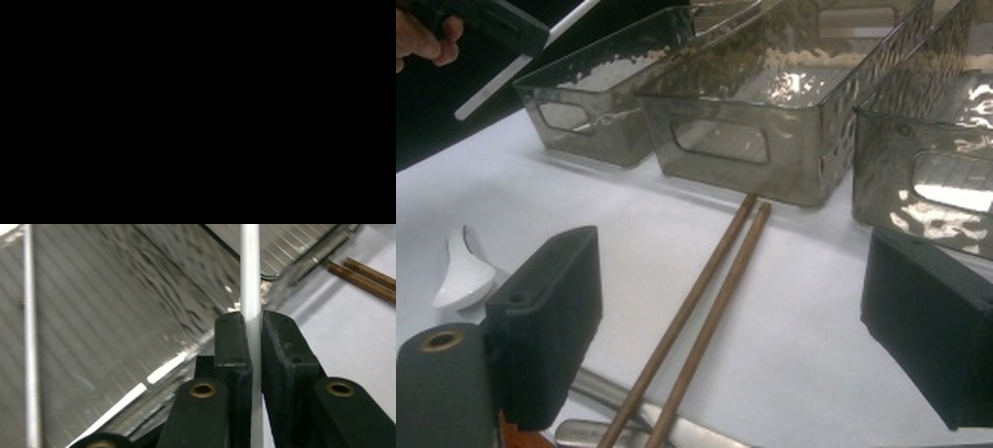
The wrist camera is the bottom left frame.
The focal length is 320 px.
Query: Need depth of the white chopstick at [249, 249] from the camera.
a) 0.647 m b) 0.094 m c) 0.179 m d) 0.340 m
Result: b
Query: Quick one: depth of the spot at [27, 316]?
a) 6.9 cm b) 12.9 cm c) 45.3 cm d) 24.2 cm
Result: d
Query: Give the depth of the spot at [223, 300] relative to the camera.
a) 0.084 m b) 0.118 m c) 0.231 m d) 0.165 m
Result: c
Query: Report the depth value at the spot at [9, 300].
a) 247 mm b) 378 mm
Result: a
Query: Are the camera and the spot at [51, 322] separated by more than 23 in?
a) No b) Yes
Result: a
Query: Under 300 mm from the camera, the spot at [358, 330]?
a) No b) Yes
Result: b
